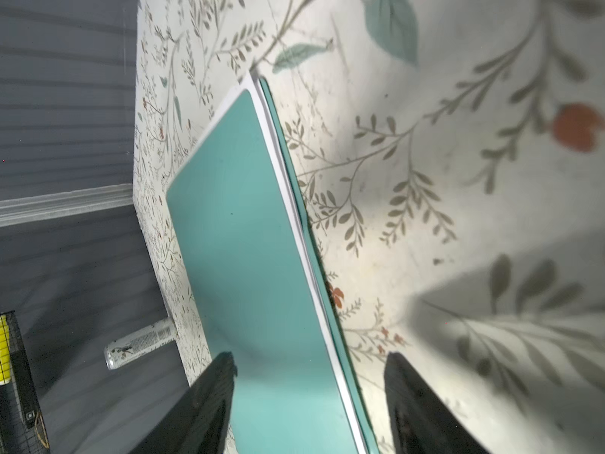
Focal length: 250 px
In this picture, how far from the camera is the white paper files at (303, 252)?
14.1 centimeters
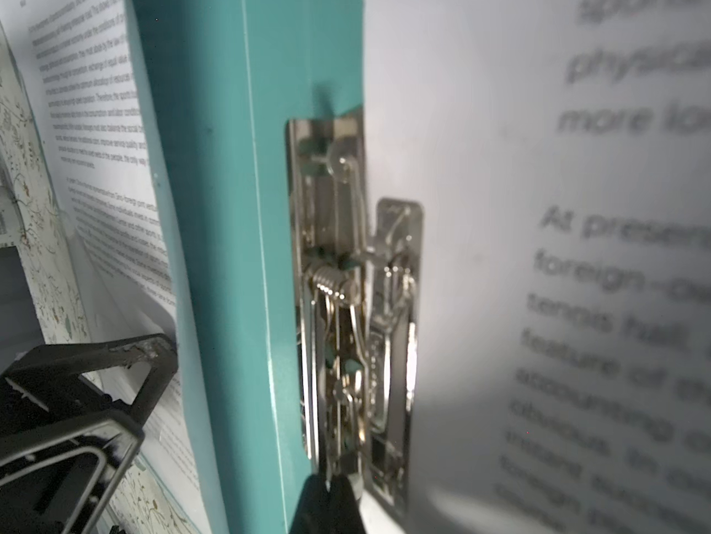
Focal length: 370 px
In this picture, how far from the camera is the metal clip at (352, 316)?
8.2 centimeters
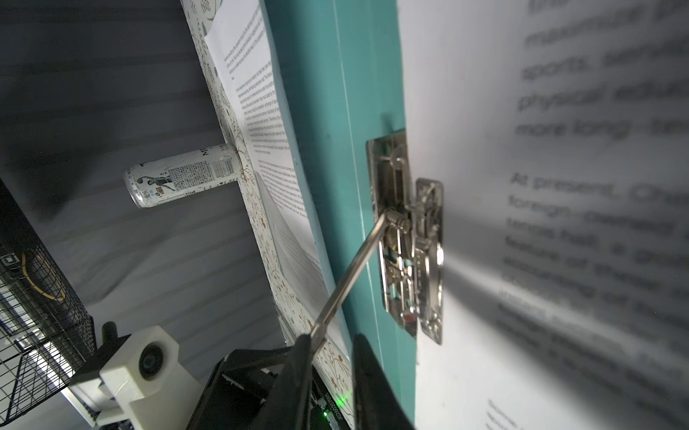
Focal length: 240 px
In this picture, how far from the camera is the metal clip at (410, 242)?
9.8 centimeters
